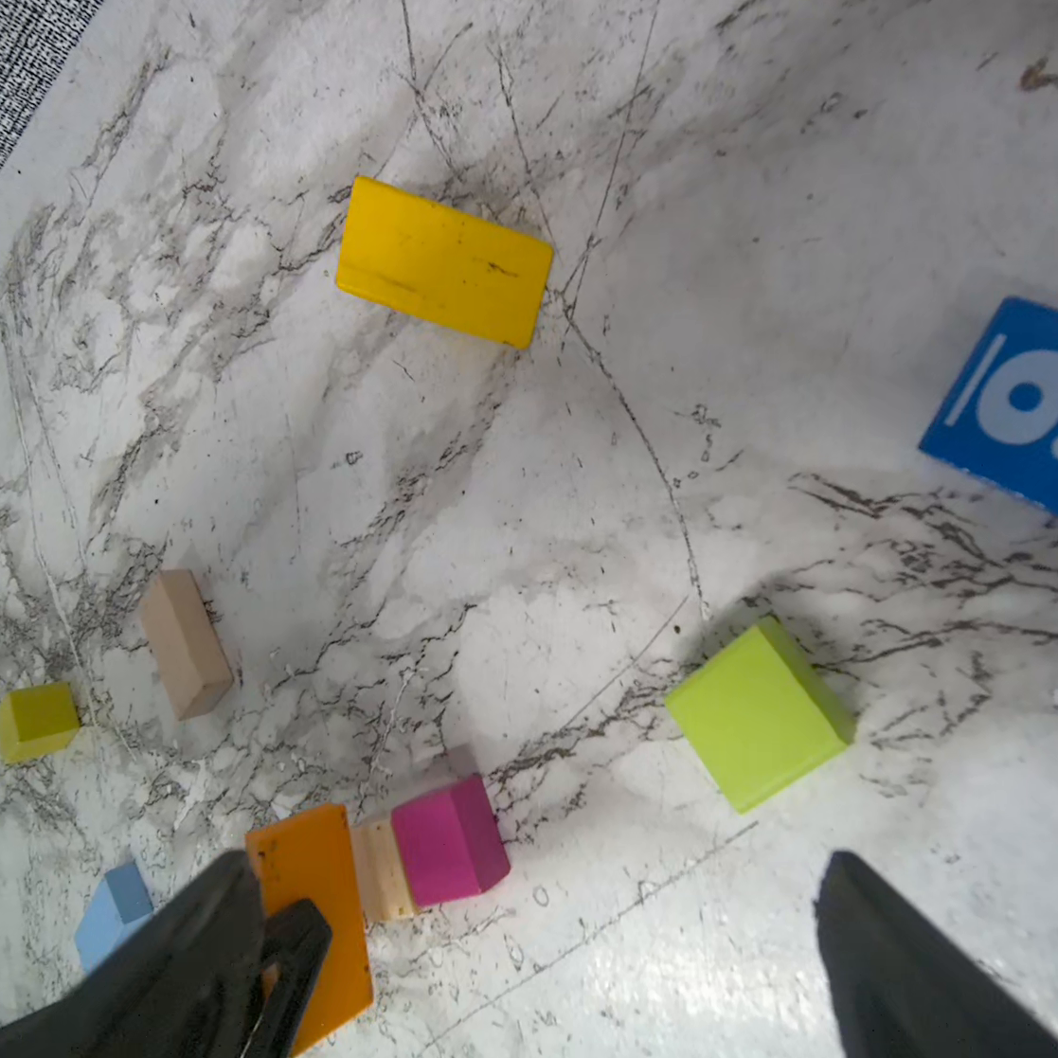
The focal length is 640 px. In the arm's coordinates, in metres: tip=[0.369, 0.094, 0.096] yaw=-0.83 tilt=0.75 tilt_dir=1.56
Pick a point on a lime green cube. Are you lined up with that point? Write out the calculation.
Lime green cube: at (755, 714)
Where the gripper would land if it went straight down: (695, 761)
Error right in the image ≈ 0.014 m
Error up in the image ≈ 0.013 m
Image right, in the arm's axes = (cos(yaw), sin(yaw)) = (cos(-0.83), sin(-0.83)) = (0.675, -0.738)
Image up, in the arm's axes = (-sin(yaw), cos(yaw)) = (0.738, 0.675)
Move = error right × image right + error up × image up = 0.014 × (0.675, -0.738) + 0.013 × (0.738, 0.675) = (0.019, -0.002) m
Goal = tip + move = (0.369, 0.094) + (0.019, -0.002) = (0.388, 0.092) m
Length of the move = √(0.019² + (-0.002)²) = 0.019 m
Lined up (within 0.02 m)? 0.019 < 0.02, so yes
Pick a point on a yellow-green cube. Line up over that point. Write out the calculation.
Yellow-green cube: at (38, 719)
Where the gripper would land if it went straight down: (695, 761)
Error right in the image ≈ -0.389 m
Error up in the image ≈ -0.045 m, ignoring height (the point only appears above the landing spot because of the viewpoint)
Image right, in the arm's axes = (cos(yaw), sin(yaw)) = (cos(-0.83), sin(-0.83)) = (0.675, -0.738)
Image up, in the arm's axes = (-sin(yaw), cos(yaw)) = (0.738, 0.675)
Move = error right × image right + error up × image up = -0.389 × (0.675, -0.738) + (-0.045) × (0.738, 0.675) = (-0.296, 0.257) m
Goal = tip + move = (0.369, 0.094) + (-0.296, 0.257) = (0.073, 0.351) m
Length of the move = √((-0.296)² + 0.257²) = 0.392 m
Lined up before the move (within 0.02 m)? 0.392 ≥ 0.02, so no
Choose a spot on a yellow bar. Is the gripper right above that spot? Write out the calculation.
Yellow bar: at (445, 262)
Where the gripper would land if it went straight down: (695, 761)
Error right in the image ≈ -0.069 m
Error up in the image ≈ 0.124 m
Image right, in the arm's axes = (cos(yaw), sin(yaw)) = (cos(-0.83), sin(-0.83)) = (0.675, -0.738)
Image up, in the arm's axes = (-sin(yaw), cos(yaw)) = (0.738, 0.675)
Move = error right × image right + error up × image up = -0.069 × (0.675, -0.738) + 0.124 × (0.738, 0.675) = (0.045, 0.135) m
Goal = tip + move = (0.369, 0.094) + (0.045, 0.135) = (0.414, 0.229) m
Length of the move = √(0.045² + 0.135²) = 0.142 m
Lined up (within 0.02 m)? 0.142 ≥ 0.02, so no
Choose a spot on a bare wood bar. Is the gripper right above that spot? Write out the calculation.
Bare wood bar: at (185, 641)
Where the gripper would land if it went straight down: (695, 761)
Error right in the image ≈ -0.233 m
Error up in the image ≈ 0.009 m
Image right, in the arm's axes = (cos(yaw), sin(yaw)) = (cos(-0.83), sin(-0.83)) = (0.675, -0.738)
Image up, in the arm's axes = (-sin(yaw), cos(yaw)) = (0.738, 0.675)
Move = error right × image right + error up × image up = -0.233 × (0.675, -0.738) + 0.009 × (0.738, 0.675) = (-0.151, 0.178) m
Goal = tip + move = (0.369, 0.094) + (-0.151, 0.178) = (0.218, 0.272) m
Length of the move = √((-0.151)² + 0.178²) = 0.233 m
Lined up (within 0.02 m)? 0.233 ≥ 0.02, so no
